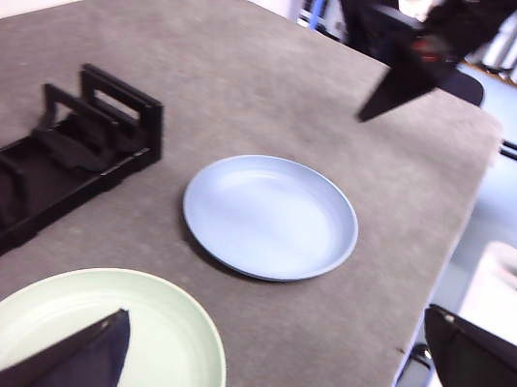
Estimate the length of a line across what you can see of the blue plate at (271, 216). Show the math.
Real size: about 20.4 cm
Opposite edges: (183, 218), (356, 218)
Apparent size = 356 - 183 = 173 px
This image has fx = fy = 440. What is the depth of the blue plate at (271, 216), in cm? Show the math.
Depth = focal length * real size / apparent size = 440 * 20.4 / 173 = 51.9 cm
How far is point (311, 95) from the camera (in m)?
0.752
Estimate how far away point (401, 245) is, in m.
0.537
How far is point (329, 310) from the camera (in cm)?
44.7
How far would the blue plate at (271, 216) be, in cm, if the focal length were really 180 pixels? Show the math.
Depth = focal length * real size / apparent size = 180 * 20.4 / 173 = 21.2 cm
